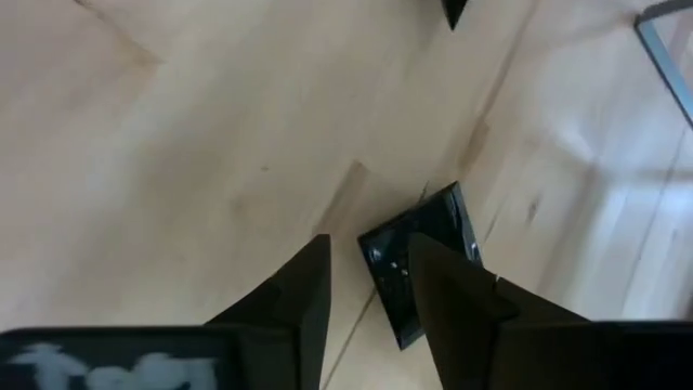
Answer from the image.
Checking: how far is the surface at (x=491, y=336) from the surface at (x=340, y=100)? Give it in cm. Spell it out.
Thirteen centimetres.
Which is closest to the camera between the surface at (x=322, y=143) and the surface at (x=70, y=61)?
The surface at (x=70, y=61).
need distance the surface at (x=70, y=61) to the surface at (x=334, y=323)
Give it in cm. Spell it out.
Fifteen centimetres.
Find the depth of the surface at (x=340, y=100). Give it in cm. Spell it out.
Sixteen centimetres.
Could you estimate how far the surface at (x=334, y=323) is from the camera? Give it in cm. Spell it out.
Seventeen centimetres.
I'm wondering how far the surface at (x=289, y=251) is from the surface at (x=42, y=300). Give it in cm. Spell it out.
Nine centimetres.
